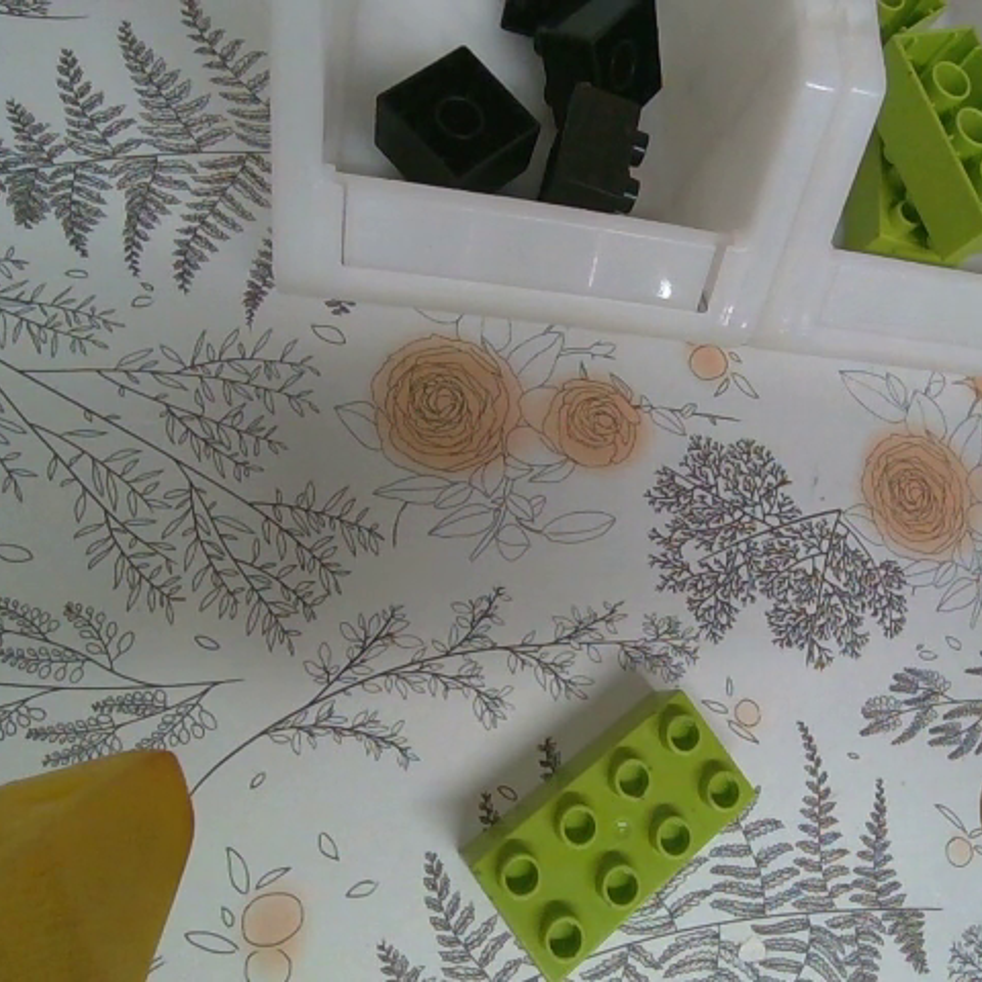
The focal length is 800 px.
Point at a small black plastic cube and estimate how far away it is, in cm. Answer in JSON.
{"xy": [451, 127], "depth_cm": 21.0}
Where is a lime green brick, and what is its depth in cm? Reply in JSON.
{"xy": [960, 148], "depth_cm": 22.5}
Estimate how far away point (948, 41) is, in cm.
23.7
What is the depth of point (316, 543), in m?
0.198
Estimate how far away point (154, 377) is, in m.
0.198
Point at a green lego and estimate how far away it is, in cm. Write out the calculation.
Location: (596, 839)
Opposite edges: (506, 919), (718, 743)
Apparent size = sqrt((718 - 506)**2 + (919 - 743)**2) = 276 px
Actual size ~ 6.2 cm
Depth = focal length * actual size / apparent size = 800 * 6.2 / 276 = 18.0 cm
